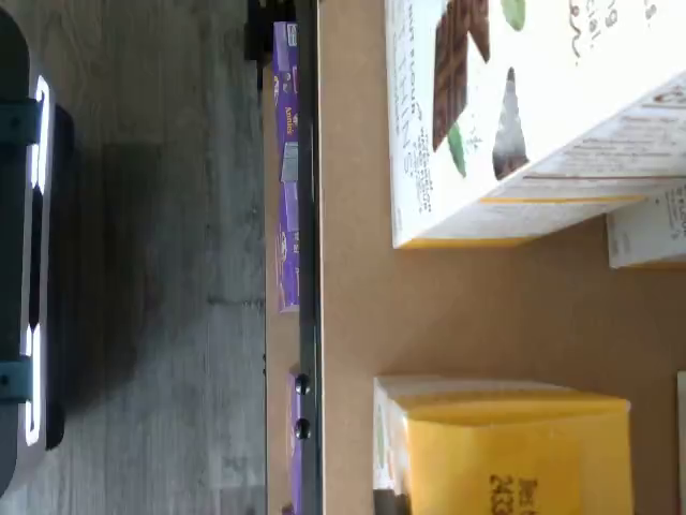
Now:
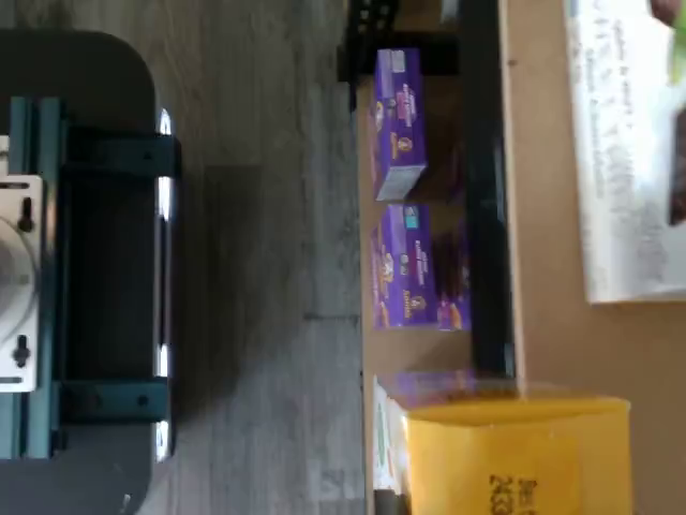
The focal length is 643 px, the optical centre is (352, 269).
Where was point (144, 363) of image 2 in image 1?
[9, 342]
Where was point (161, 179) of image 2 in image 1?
[34, 148]
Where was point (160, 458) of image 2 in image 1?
[31, 444]
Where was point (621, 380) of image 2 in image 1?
[425, 326]
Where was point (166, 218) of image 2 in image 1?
[42, 190]
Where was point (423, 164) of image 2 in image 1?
hidden
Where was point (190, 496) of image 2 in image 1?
[83, 486]
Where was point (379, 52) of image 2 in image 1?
[275, 24]
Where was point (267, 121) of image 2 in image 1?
[170, 98]
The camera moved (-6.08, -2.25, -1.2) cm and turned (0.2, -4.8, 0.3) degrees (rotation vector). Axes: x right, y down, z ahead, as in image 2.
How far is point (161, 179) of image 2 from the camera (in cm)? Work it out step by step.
Same point in image 1: (34, 148)
Lens distortion: small
Without the rotation = (34, 148) rotated by (-0.2, 4.8, -0.3) degrees = (98, 156)
Shift in x = 98 - 161 = -63 px
Pixels from centre = 98 - 352 = -254 px
Depth = (focal length × move right - pixels from centre × move ahead) / shift = (643 × (-6.08) - (-254) × (-1.2)) / (-63) = (-3909.44 - 304.8) / (-63) = -4214.24 / (-63) = 66.9 cm
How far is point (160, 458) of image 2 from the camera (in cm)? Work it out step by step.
Same point in image 1: (31, 444)
Lens distortion: small
Without the rotation = (31, 444) rotated by (-0.2, 4.8, -0.3) degrees = (96, 441)
Shift in x = 96 - 160 = -64 px
Pixels from centre = 96 - 352 = -256 px
Depth = (focal length × move right - pixels from centre × move ahead) / shift = (643 × (-6.08) - (-256) × (-1.2)) / (-64) = (-3909.44 - 307.2) / (-64) = -4216.64 / (-64) = 65.9 cm
